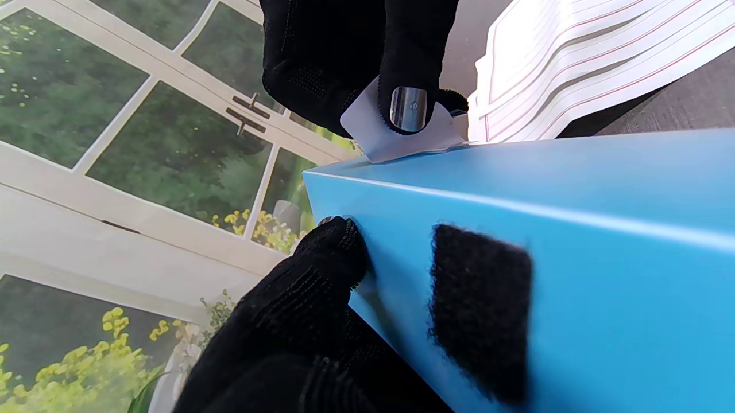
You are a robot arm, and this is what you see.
> What is the direct line distance between pixel (336, 226) and pixel (66, 39)?
A. 343 mm
B. 573 mm
B
> Please report how much more distance separates the camera from pixel (554, 85) than from pixel (336, 226).
A. 139 mm
B. 77 mm
A
> So how far away from us is pixel (420, 372) in this picture?
A. 52 mm
B. 91 mm
C. 30 mm
B
> When you look at this picture and think about how far things are from the camera, which would you say is nearer, pixel (461, 85) or pixel (86, 318)?
A. pixel (461, 85)
B. pixel (86, 318)
B
> Based on this photo, what's the distance between pixel (86, 318) and pixel (420, 372)?
A. 80 mm
B. 387 mm
C. 135 mm
D. 229 mm
B
> how far away is pixel (66, 39) from the camera in this shot
A. 694 mm
B. 429 mm
B
> What's the camera depth reading for pixel (483, 385)?
A. 23 mm
B. 116 mm
C. 40 mm
D. 68 mm
D
